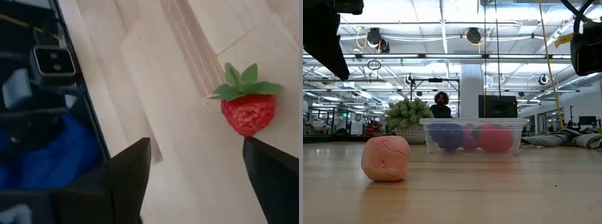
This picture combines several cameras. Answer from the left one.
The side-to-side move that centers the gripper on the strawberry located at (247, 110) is 27 millimetres right.
